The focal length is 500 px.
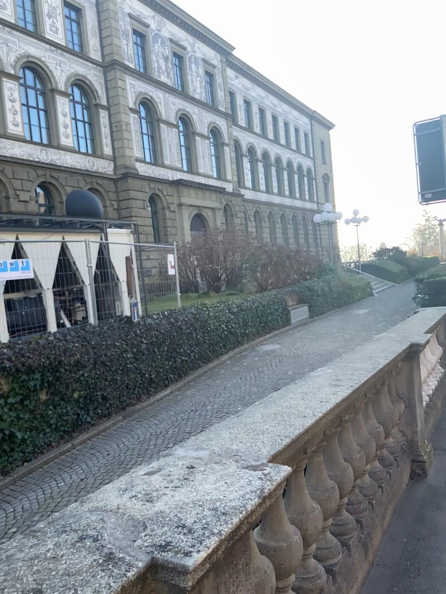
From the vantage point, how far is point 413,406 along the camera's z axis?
3.86 m

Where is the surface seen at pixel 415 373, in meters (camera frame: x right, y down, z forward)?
(1.52, 0.65, 3.91)

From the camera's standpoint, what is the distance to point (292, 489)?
205cm

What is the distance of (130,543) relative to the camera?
3.29 ft

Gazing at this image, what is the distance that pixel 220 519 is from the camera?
1076 mm

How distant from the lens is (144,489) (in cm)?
124

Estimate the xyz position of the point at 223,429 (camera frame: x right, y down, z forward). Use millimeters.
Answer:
(3, 470, 1684)

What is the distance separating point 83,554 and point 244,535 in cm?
50

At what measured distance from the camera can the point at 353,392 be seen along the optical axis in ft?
7.30

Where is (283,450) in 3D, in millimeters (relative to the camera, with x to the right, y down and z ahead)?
(217, 566, 1761)

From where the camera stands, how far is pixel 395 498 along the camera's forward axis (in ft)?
10.7

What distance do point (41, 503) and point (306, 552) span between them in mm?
1315

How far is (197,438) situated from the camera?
1626mm

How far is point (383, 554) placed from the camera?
9.17ft
